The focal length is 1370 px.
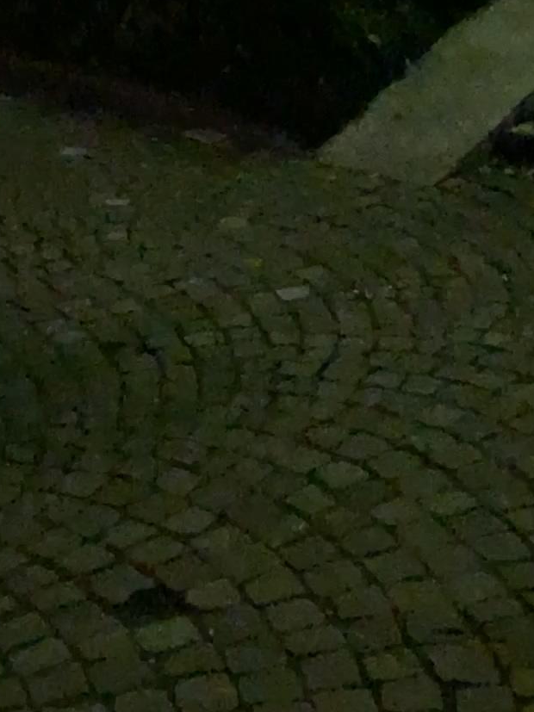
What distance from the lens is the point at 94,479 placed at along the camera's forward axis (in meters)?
2.88

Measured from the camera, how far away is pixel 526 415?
306 centimetres

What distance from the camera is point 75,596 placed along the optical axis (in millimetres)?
2470

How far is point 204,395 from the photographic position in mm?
3238

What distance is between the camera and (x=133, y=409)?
125 inches

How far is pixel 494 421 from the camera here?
3.04 metres

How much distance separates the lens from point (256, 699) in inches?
85.1

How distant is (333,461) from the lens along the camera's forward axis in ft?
9.50
